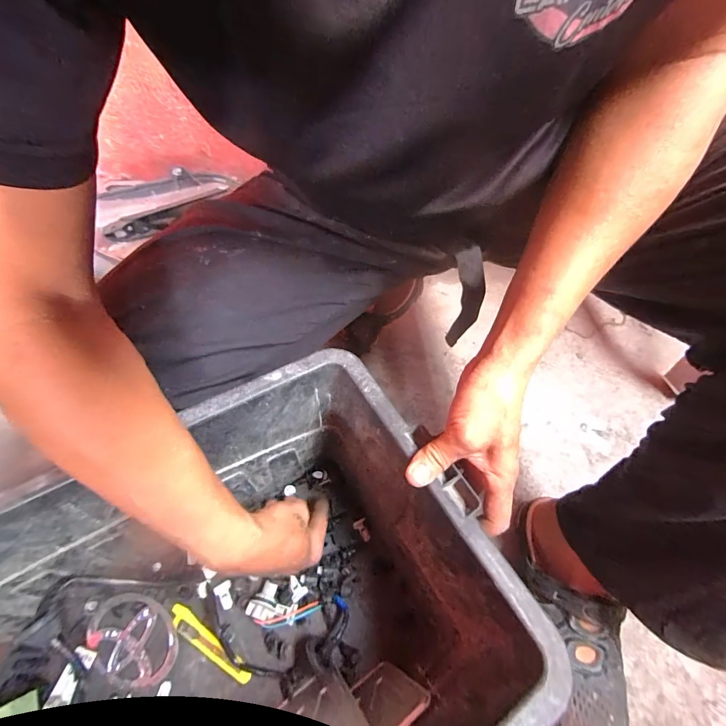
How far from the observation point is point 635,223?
0.828 feet

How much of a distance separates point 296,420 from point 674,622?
1.330 feet

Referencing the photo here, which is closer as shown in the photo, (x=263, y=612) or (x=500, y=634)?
(x=500, y=634)

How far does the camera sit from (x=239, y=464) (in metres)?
0.391

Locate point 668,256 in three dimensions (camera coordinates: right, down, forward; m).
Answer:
(0.247, -0.086, 0.284)

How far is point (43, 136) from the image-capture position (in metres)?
0.156

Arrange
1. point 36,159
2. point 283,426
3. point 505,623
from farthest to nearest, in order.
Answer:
point 283,426 → point 505,623 → point 36,159

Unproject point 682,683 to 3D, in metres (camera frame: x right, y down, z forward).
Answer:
(0.381, 0.383, 0.419)

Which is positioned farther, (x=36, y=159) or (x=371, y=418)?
(x=371, y=418)

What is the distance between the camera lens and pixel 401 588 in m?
0.432

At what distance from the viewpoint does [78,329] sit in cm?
21.6

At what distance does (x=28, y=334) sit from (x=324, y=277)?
242 millimetres

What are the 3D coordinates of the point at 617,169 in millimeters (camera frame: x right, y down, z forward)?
(175, -133, 241)

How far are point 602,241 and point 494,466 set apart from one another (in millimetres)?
189

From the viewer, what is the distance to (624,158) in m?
0.239

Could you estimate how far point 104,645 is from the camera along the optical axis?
0.380 metres

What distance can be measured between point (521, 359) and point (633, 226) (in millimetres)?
121

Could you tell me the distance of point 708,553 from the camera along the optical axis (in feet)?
0.930

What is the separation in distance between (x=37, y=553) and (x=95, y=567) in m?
0.070

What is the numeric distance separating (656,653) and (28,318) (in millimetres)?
707

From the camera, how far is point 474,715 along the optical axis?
23.8cm

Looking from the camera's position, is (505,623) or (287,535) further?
(287,535)

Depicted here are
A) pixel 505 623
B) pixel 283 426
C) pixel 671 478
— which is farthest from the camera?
pixel 283 426
